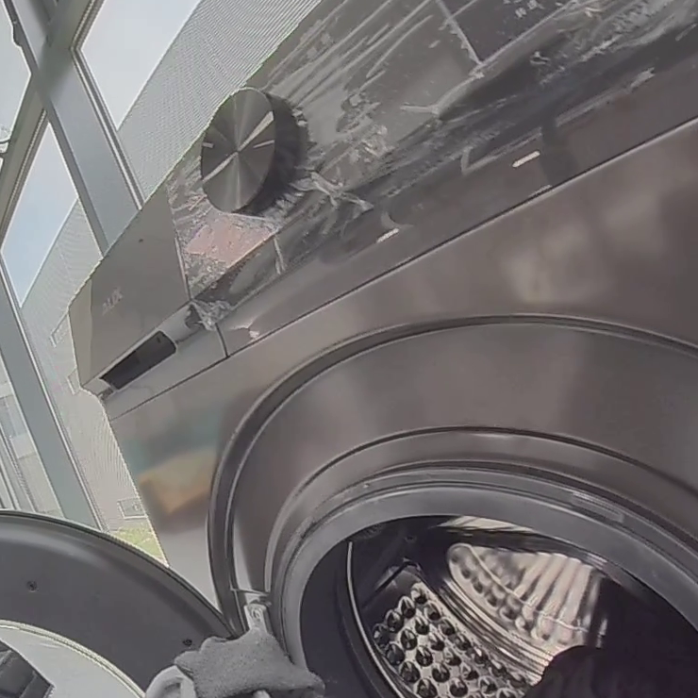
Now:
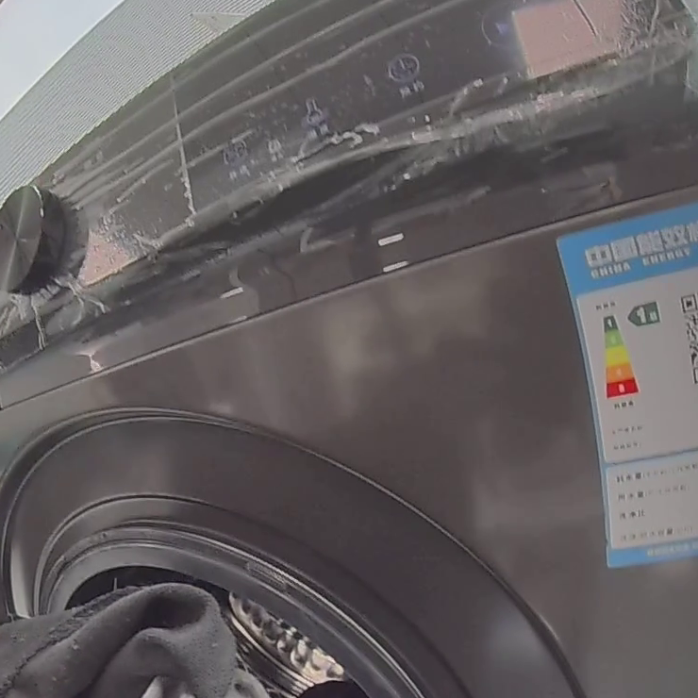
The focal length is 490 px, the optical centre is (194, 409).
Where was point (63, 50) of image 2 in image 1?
[181, 25]
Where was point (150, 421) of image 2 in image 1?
[435, 334]
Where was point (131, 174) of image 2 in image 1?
[376, 46]
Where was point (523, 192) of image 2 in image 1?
out of view
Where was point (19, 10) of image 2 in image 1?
out of view
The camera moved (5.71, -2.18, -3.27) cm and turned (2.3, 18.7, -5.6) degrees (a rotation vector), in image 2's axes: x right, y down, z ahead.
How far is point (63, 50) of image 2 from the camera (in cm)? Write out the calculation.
In image 1: (181, 25)
Lens distortion: too large to triangulate
Depth ≈ 110.6 cm
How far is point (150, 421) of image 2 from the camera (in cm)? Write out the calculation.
In image 1: (435, 334)
Lens distortion: too large to triangulate
Depth ≈ 24.3 cm
